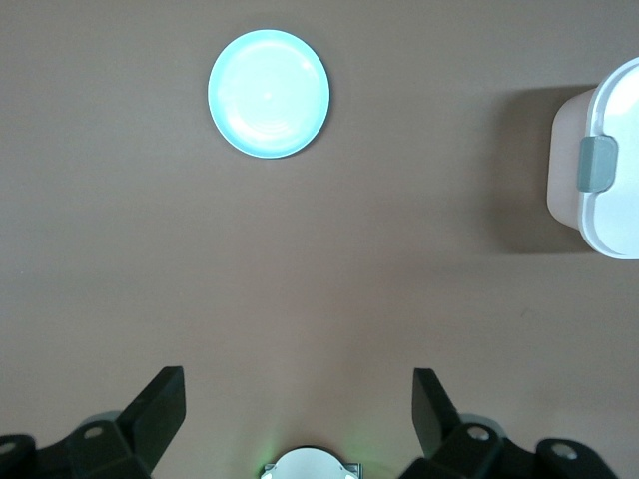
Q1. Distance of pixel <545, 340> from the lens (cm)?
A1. Looks like 66.7 centimetres.

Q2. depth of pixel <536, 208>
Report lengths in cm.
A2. About 62.0 centimetres from the camera.

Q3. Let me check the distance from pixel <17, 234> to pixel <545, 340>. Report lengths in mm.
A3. My estimate is 938 millimetres.

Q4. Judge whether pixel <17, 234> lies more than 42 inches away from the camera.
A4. No

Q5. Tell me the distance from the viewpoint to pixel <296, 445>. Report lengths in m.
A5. 0.733 metres, roughly.

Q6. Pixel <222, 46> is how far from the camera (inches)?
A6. About 23.3 inches from the camera.

